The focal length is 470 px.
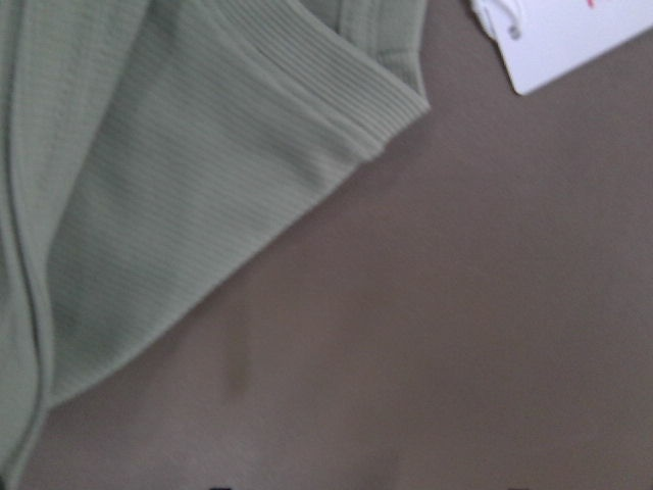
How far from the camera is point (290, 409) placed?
0.172 metres

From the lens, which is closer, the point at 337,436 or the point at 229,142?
the point at 229,142

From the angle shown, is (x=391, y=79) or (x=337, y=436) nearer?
(x=391, y=79)

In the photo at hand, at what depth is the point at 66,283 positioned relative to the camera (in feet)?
0.497

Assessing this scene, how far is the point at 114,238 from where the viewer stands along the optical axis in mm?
149

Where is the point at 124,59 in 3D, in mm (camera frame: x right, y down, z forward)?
(-61, -55, 141)

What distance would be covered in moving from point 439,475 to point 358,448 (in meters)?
0.037

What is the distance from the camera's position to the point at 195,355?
0.535 ft

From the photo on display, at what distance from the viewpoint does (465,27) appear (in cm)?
15.3

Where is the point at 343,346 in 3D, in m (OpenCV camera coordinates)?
(0.006, 0.037, 0.170)

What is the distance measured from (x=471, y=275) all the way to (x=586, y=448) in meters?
0.097

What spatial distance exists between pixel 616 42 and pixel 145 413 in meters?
0.208

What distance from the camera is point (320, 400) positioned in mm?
174

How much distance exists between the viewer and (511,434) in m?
0.190

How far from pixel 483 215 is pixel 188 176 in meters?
0.102

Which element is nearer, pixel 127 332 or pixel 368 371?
pixel 127 332

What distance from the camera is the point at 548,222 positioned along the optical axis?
0.172 meters

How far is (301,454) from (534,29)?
17.1 centimetres

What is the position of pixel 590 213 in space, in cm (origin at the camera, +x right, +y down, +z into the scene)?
(9.7, -1.1, 17.4)

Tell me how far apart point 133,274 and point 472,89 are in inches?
4.99

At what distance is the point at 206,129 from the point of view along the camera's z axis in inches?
5.76
